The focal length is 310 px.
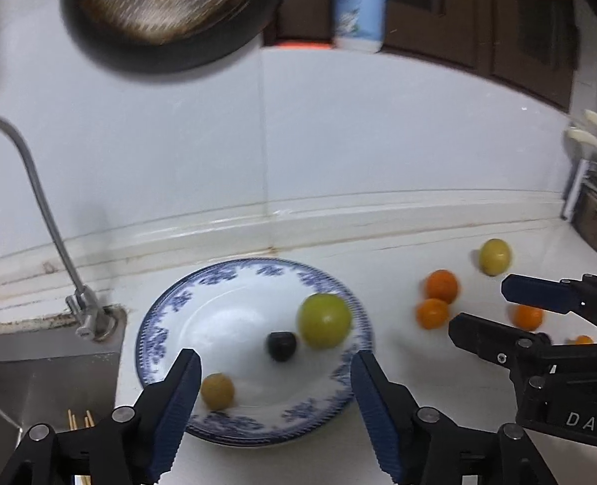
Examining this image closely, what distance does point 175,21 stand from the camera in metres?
0.20

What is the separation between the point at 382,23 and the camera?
29.5cm

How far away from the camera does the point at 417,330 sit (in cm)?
28.8

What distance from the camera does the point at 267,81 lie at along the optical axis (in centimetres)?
29.4

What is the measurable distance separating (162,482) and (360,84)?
42.7 cm

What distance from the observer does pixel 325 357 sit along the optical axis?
0.834 feet

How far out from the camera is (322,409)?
206 millimetres

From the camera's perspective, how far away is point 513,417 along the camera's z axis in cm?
19.5

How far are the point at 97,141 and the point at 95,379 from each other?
0.25m

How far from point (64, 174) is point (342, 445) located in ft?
1.28

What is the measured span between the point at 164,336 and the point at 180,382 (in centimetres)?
20.1

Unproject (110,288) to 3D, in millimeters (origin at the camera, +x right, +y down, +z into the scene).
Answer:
(-233, 52, 329)

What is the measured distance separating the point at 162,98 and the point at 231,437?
0.32 metres

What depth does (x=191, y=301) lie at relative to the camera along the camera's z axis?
30.3cm

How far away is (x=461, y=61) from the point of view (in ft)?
1.28

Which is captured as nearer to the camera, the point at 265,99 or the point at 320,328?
the point at 320,328

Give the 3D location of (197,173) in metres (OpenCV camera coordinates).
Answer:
(-0.112, -0.079, 0.329)

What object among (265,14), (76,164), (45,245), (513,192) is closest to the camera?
(265,14)

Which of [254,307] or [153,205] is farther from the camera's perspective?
[153,205]

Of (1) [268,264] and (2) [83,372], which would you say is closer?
(2) [83,372]

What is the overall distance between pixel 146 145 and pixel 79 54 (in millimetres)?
136

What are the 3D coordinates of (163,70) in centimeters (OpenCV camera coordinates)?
(-12.7, -17.3, 24.7)

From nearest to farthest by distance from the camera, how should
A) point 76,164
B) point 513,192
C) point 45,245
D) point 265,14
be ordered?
point 265,14, point 76,164, point 45,245, point 513,192
